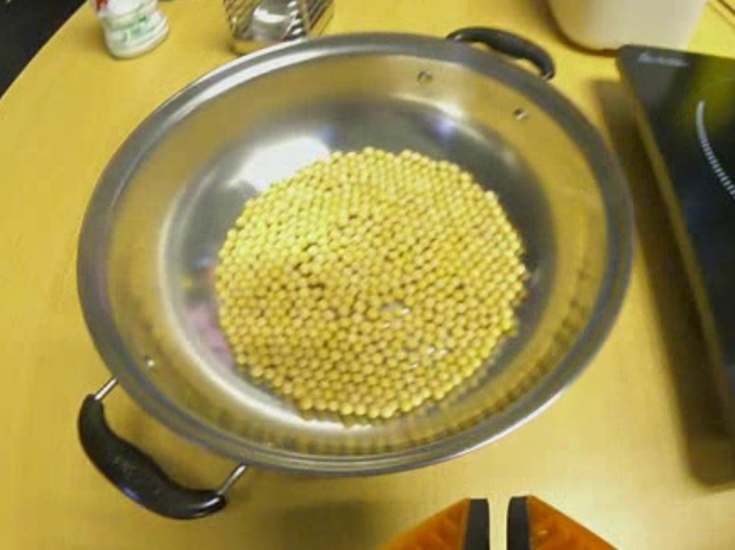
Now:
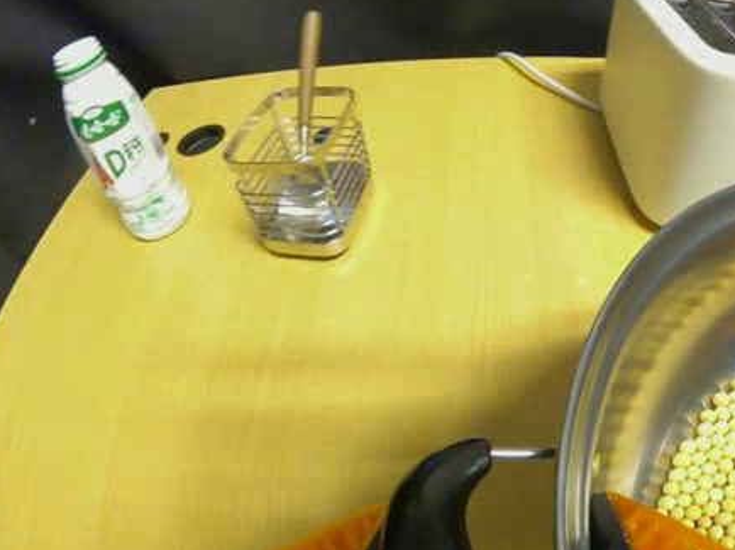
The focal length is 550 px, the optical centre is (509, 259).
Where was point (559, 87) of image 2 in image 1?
out of view
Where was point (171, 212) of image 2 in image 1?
[153, 31]
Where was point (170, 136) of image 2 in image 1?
out of view
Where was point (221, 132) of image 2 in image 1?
out of view
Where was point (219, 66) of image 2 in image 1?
out of view
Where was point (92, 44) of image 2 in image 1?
out of view
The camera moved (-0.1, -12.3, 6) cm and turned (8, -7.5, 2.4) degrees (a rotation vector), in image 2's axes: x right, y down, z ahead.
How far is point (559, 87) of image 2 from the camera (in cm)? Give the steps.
Match in image 1: out of view, so can't triangulate
Depth ~ 56.9 cm
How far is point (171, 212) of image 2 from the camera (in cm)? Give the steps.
Match in image 1: (153, 31)
Lens distortion: too large to triangulate
Depth ~ 40.9 cm
